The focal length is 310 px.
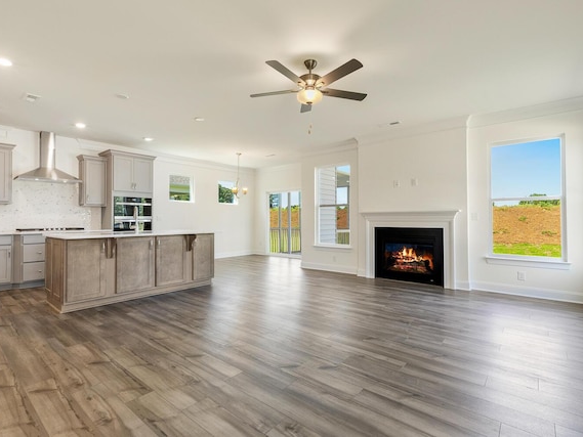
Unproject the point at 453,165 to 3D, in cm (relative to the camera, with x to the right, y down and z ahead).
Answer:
(275, -91, 545)

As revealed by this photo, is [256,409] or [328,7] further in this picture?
[328,7]

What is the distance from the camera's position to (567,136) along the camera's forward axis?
4.65 meters

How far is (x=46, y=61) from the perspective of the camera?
3.25 meters

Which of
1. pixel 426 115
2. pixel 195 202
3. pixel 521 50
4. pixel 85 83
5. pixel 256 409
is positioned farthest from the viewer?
pixel 195 202

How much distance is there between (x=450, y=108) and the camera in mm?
4840

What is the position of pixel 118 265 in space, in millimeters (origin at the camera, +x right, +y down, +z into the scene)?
(-2436, 663, 4313)

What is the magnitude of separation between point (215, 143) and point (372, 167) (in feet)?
11.2

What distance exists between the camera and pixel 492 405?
78.7 inches

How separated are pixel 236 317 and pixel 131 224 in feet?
14.4

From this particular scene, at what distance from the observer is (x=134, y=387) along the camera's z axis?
2.13 meters

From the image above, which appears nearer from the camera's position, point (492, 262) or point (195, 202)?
point (492, 262)

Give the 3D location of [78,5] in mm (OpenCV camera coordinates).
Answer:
(-1690, -1686, 2422)

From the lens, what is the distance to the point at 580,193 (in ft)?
14.9

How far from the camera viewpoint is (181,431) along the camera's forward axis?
1695 mm

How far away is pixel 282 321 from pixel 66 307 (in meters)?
2.72

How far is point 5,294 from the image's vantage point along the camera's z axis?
4.80 metres

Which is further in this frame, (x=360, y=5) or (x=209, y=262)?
(x=209, y=262)

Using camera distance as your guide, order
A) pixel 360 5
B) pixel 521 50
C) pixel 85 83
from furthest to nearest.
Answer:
pixel 85 83, pixel 521 50, pixel 360 5

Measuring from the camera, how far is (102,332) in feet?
10.4

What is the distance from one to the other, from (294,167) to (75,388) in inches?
316

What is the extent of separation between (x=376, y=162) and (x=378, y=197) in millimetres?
698

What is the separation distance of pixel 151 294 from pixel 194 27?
371 cm
